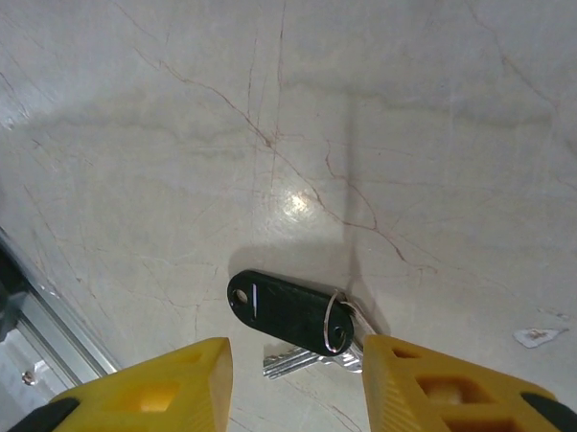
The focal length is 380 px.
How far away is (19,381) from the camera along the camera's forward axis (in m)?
0.260

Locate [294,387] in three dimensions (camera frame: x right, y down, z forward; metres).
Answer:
(0.002, 0.064, 0.140)

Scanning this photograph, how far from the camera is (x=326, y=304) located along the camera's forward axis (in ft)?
0.382

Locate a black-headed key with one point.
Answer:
(285, 308)

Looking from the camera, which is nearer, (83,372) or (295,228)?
(295,228)

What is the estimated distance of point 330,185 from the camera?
0.357ft

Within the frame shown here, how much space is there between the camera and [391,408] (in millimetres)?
68

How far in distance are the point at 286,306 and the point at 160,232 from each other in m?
0.059

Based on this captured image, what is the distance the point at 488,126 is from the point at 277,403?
12.3 centimetres

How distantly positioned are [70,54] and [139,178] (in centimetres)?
5.3

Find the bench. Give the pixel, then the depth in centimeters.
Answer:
[419,129], 9.3 centimeters

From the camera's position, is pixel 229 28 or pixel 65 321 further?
pixel 65 321

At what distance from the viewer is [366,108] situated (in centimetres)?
9.7

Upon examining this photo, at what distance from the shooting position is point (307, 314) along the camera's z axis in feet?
0.398

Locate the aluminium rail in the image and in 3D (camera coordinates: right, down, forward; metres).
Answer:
(26, 309), at (-0.156, 0.056, 0.223)

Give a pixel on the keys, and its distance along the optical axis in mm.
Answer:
(296, 360), 134 mm

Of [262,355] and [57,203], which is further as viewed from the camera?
[57,203]

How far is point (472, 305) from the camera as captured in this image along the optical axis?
0.101m

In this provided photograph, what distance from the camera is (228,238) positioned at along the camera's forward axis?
0.132 metres

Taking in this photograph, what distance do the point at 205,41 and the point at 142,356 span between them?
5.73 inches

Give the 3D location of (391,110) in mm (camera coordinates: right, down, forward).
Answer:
(26, -27, 95)

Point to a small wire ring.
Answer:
(337, 321)
